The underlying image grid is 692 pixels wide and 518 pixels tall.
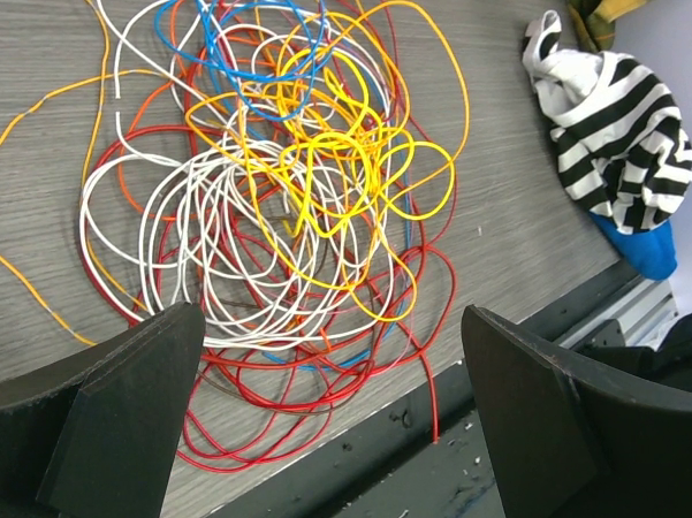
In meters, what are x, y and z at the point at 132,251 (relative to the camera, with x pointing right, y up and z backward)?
(-0.112, 0.004, -0.236)

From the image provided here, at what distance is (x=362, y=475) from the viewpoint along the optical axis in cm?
31.4

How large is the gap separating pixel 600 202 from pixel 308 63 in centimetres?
39.4

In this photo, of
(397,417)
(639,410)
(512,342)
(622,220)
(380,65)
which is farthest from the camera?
(622,220)

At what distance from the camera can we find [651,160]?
0.47 metres

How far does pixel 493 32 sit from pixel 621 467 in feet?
1.74

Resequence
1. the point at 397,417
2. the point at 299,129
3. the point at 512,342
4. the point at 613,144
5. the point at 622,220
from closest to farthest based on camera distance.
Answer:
the point at 512,342 < the point at 299,129 < the point at 397,417 < the point at 613,144 < the point at 622,220

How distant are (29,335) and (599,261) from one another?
576 millimetres

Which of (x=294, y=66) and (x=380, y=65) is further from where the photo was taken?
(x=380, y=65)

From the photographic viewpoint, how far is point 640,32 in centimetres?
62.7

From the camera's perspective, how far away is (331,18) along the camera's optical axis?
1.158 ft

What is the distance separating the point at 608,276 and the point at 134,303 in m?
0.56

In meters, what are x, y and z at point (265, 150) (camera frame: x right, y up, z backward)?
(-0.046, 0.062, -0.258)

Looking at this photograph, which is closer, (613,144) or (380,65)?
(380,65)

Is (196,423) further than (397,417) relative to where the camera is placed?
No

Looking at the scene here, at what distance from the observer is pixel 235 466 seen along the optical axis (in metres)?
0.25

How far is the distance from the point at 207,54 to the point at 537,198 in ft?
1.21

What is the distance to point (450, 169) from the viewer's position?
0.41m

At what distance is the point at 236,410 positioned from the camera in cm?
25.3

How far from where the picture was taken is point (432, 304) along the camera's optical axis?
0.36 meters

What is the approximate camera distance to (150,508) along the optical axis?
4.27 inches

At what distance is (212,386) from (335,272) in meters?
0.10

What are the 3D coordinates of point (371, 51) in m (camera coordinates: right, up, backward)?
(0.021, 0.172, -0.375)
